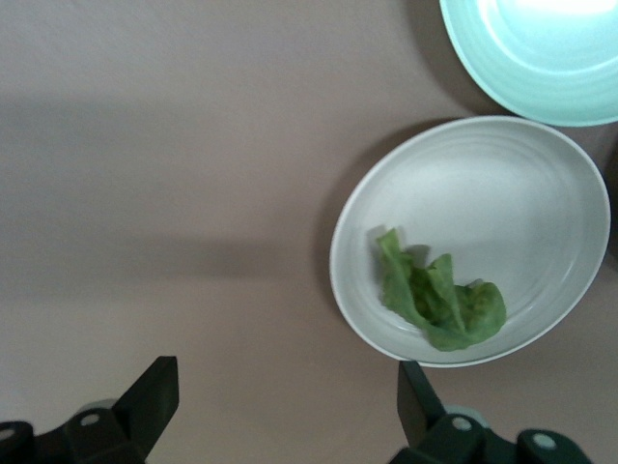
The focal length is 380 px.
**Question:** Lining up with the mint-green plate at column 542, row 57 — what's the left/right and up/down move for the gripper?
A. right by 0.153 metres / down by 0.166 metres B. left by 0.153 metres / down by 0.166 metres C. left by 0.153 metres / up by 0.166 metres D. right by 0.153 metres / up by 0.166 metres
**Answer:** D

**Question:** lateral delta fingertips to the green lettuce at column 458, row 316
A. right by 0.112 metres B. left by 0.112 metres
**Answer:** A

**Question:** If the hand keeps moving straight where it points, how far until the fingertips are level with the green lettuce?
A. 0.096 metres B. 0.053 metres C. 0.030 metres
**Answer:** A

